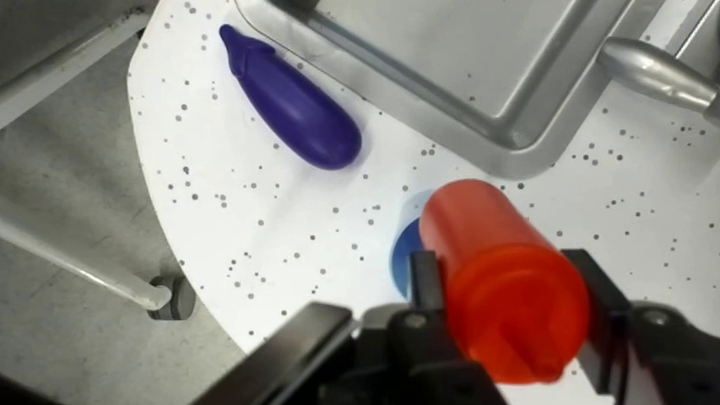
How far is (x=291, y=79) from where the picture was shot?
11.44 inches

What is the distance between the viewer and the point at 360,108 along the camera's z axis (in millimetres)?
309

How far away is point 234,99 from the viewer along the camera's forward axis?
31.3cm

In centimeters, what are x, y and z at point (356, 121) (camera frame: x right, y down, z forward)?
(-0.1, -4.0, 31.0)

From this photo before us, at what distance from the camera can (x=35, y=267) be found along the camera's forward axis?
3.064 feet

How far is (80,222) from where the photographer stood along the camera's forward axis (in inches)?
35.93

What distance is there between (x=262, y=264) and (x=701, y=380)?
0.260 m

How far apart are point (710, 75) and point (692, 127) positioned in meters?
0.032

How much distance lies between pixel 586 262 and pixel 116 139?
0.832 meters

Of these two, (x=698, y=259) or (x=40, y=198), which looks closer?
(x=698, y=259)

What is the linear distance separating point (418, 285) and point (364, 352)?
0.029m

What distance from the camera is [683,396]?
0.088 m

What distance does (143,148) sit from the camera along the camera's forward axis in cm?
32.1

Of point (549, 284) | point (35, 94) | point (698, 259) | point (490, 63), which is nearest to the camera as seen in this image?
point (549, 284)

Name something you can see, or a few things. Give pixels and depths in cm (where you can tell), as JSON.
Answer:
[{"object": "red toy bottle", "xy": [506, 288], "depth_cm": 13.7}, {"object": "purple eggplant", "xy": [300, 108], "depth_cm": 28.9}, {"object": "grey cup", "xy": [403, 256]}]

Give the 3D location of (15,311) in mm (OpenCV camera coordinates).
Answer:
(-510, 164, 952)

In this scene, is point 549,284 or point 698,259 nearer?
point 549,284

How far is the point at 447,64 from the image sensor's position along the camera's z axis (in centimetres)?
36.1
